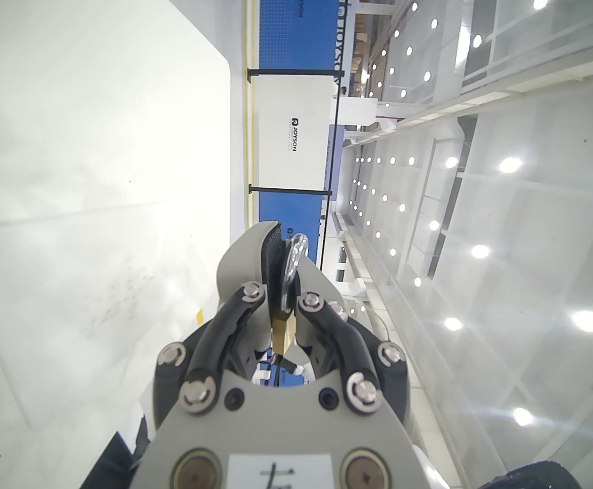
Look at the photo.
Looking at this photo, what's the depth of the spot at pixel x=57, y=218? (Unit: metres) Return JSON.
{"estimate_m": 0.192}

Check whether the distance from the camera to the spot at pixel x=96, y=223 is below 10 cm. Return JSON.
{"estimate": false}

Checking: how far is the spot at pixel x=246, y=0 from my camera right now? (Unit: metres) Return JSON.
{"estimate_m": 2.289}

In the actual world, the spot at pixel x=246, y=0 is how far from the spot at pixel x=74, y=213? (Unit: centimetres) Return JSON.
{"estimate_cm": 340.9}

